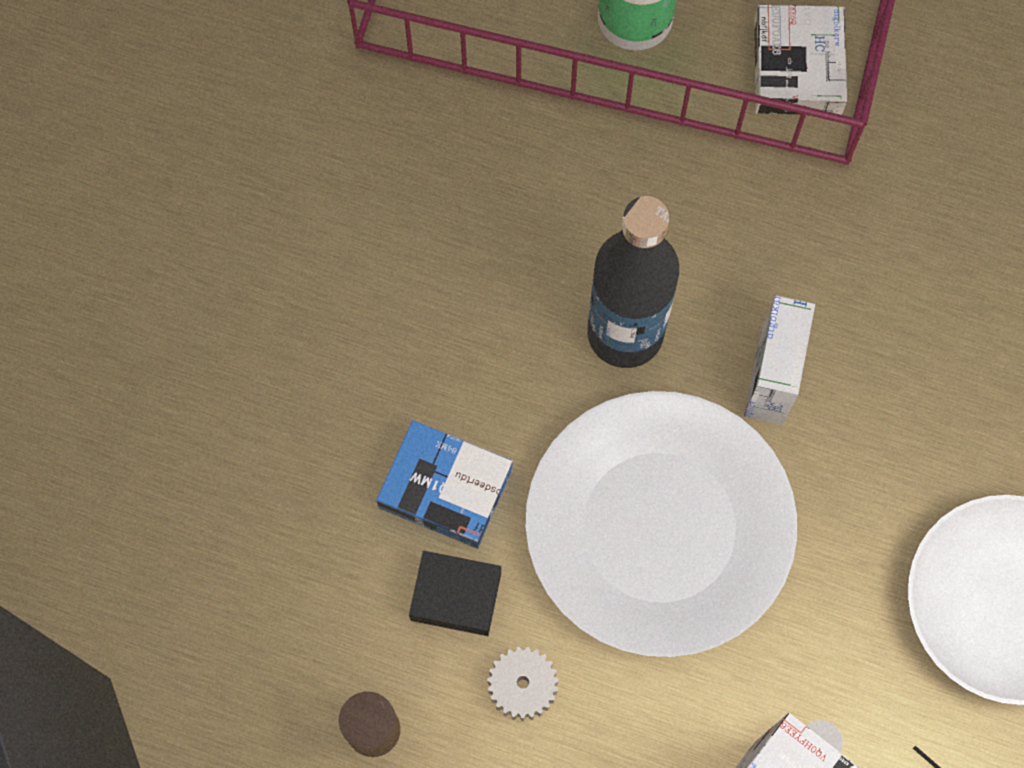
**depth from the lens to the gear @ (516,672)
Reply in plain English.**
I'd say 1.31m.

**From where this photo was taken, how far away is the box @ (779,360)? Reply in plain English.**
Estimated at 1.31m.

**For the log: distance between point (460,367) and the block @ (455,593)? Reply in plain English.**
Looks like 0.18m.

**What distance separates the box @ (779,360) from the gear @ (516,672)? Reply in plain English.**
I get 0.30m.

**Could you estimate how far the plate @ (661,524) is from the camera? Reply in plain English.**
The camera is 1.36m from the plate @ (661,524).

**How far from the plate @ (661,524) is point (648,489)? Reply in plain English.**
roughly 0.03m

